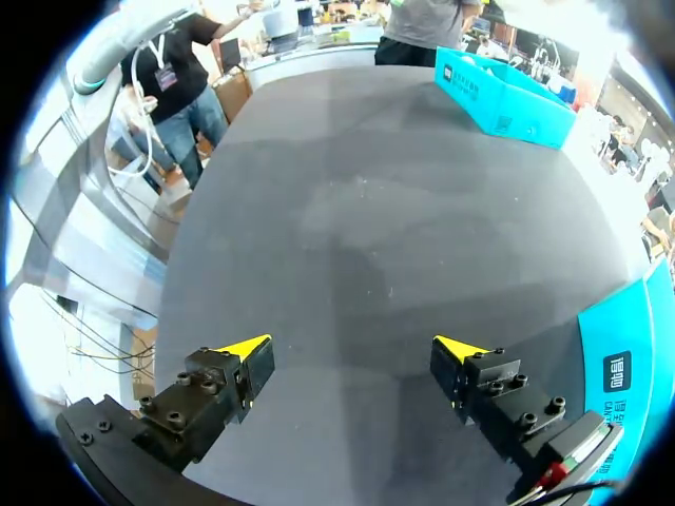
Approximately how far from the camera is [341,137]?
0.38 meters

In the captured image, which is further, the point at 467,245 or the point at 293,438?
the point at 467,245

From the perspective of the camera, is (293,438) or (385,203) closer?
(293,438)

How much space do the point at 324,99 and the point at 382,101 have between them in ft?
0.52

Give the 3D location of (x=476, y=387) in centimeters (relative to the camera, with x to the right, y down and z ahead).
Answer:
(4.3, 4.5, 6.0)

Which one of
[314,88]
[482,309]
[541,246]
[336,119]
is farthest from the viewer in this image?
[314,88]

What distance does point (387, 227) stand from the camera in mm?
281

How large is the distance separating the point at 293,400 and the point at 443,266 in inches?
9.05

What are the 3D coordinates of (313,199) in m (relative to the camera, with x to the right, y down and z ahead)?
(-0.057, -0.087, 0.312)

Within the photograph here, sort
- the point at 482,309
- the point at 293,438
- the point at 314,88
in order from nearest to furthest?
the point at 293,438 → the point at 482,309 → the point at 314,88

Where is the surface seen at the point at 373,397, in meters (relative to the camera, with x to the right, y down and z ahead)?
(0.021, 0.141, 0.193)

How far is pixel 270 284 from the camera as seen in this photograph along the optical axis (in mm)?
258

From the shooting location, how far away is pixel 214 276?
10.61 inches

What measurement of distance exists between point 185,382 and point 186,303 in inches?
11.01

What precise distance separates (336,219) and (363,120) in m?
0.27

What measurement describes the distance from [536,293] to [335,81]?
779mm

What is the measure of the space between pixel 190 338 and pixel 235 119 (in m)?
0.61

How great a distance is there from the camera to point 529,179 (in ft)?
1.02

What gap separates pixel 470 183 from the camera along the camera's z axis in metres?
0.31

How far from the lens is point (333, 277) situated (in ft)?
0.84

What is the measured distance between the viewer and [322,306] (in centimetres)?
24.2

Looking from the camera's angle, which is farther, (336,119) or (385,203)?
(336,119)

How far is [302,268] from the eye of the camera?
0.27 metres
